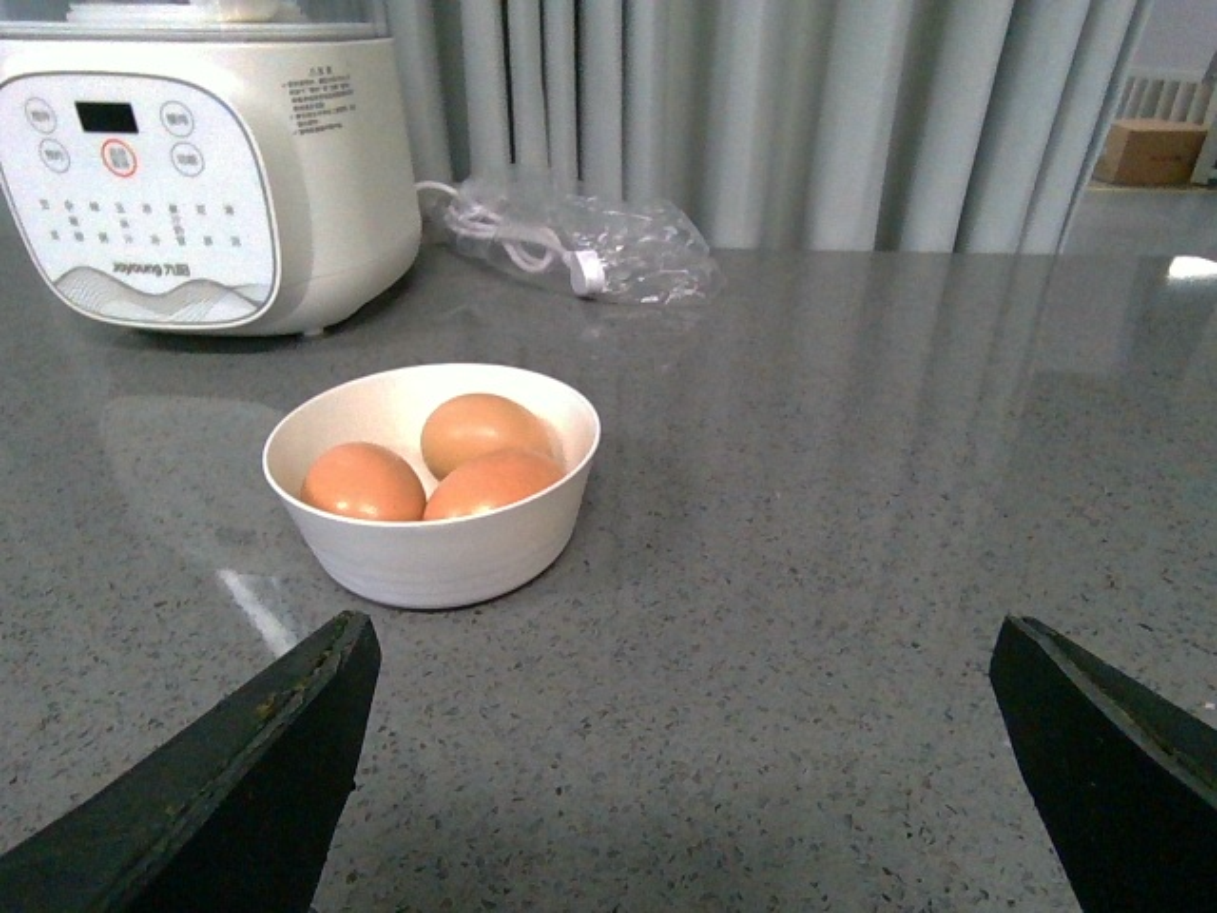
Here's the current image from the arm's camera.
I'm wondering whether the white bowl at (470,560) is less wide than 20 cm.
Yes
